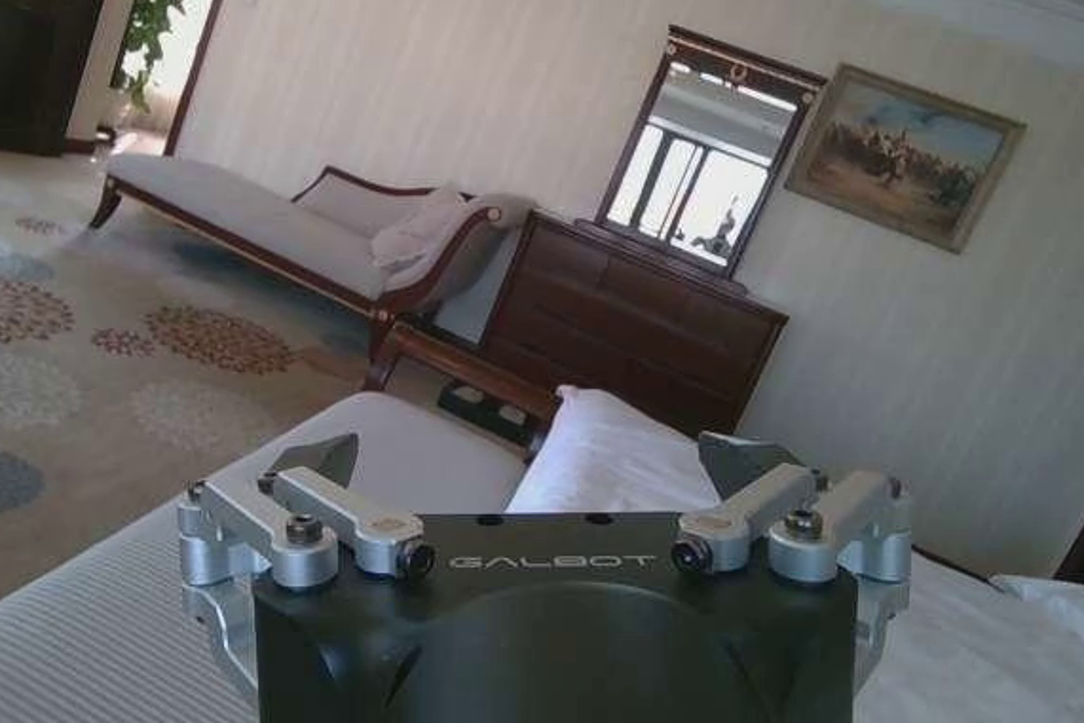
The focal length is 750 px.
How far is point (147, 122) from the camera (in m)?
5.401
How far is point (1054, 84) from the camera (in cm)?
317.7
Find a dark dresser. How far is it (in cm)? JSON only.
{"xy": [597, 310], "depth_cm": 323.9}
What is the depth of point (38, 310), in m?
2.510
